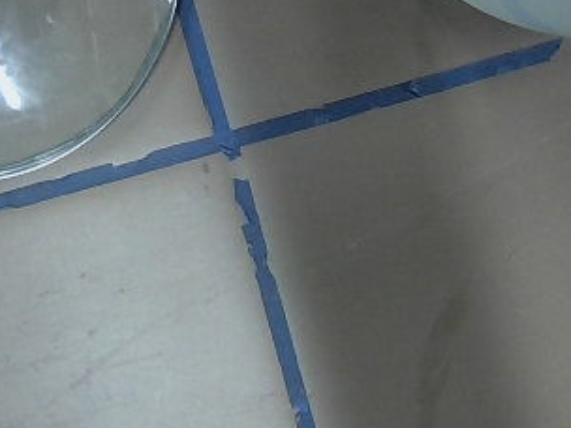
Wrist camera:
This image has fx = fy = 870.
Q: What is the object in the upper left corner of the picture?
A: A round, clear glass object
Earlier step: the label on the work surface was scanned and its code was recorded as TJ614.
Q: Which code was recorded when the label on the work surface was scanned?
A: The recorded code was TJ614.
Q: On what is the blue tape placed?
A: The blue tape is on a flat, light brownish-grey surface.
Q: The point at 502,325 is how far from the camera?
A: About 489 mm.
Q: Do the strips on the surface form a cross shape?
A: Yes, the strips form a cross shape on the surface.
